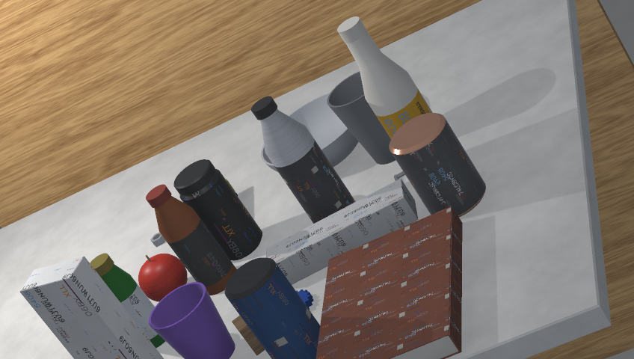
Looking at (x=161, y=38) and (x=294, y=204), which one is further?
(x=161, y=38)

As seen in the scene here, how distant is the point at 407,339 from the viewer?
164.7 cm

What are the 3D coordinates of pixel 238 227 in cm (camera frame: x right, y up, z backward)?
(-10.1, -6.2, -202.6)

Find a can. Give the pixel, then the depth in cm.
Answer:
(437,164), 180.3 cm

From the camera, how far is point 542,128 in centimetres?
190.2

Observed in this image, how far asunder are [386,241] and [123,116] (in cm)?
78.1

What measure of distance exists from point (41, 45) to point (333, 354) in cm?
94.3

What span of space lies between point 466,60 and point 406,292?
0.54 meters

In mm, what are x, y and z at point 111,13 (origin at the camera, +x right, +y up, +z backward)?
(-312, 252, -2392)

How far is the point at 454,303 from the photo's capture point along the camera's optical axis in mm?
1673

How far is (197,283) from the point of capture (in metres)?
1.87

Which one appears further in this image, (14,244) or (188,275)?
(14,244)

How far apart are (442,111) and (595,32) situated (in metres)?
0.38

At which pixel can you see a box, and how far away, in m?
[344,231], 1.891 m

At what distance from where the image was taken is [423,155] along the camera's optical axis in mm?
1795

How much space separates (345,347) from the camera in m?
1.70

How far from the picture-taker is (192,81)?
244.3cm

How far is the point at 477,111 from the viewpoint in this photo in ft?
6.65

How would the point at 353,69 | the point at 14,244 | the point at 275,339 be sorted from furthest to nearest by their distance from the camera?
the point at 14,244 > the point at 353,69 > the point at 275,339
